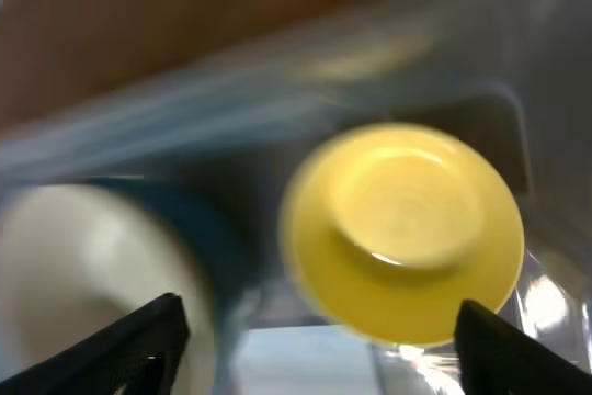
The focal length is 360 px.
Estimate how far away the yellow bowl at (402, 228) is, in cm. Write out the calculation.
Actual span ≈ 12.9 cm
Edges: (355, 329), (451, 136)
Apparent span = √((451 - 355)² + (329 - 136)²) = 216 px
Distance from the camera = focal length × actual span / apparent span = 360 × 12.9 / 216 = 21.5 cm
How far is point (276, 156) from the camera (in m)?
0.261
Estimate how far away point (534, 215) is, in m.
0.215
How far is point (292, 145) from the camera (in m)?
0.256
